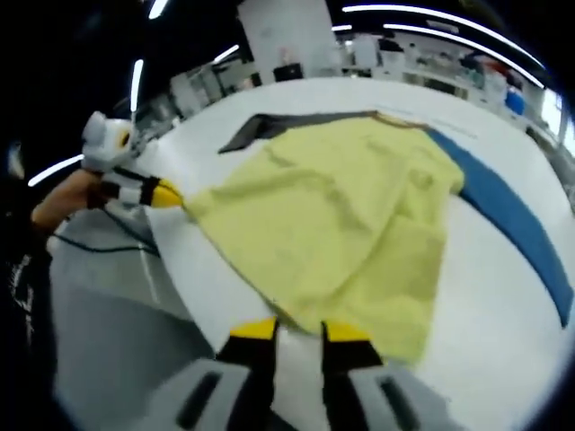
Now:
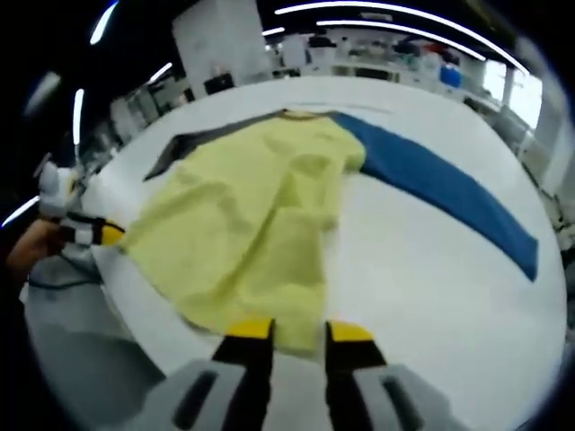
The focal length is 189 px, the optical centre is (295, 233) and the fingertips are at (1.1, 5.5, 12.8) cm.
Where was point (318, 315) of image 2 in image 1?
[426, 331]
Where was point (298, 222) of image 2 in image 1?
[428, 238]
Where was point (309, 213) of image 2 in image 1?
[428, 229]
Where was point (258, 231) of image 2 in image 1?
[378, 236]
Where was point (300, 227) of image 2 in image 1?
[429, 244]
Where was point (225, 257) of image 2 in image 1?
[340, 256]
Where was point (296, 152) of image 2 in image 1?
[403, 161]
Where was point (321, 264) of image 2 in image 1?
[434, 282]
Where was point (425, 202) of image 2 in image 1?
[504, 236]
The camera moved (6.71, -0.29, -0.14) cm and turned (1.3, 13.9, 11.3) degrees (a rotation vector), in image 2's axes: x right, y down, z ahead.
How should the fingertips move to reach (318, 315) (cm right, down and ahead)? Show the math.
In image 1: (426, 331)
Lens distortion: too large to triangulate
Depth ≈ 12.8 cm
Right of the camera ≈ 1.7 cm
Down from the camera ≈ 5.9 cm
Offset = (right, down, depth) − fingertips = (1.7, 5.9, 12.8) − (1.1, 5.5, 12.8) = (0.6, 0.4, 0.0) cm
Between the fingers? yes
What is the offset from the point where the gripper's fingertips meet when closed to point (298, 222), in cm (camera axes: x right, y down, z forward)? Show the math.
In image 1: (428, 238)
Lens distortion: too large to triangulate
Depth ≈ 16.9 cm
Right of the camera = (x − centre x) × depth ÷ focal length = (298 − 295) × 16.9 ÷ 189 = 0.3 cm
Down from the camera = (y − centre y) × depth ÷ focal length = (222 − 233) × 16.9 ÷ 189 = -1.0 cm
Offset = (right, down, depth) − fingertips = (0.3, -1.0, 16.9) − (1.1, 5.5, 12.8) = (-0.8, -6.5, 4.1) cm
Between the fingers? no
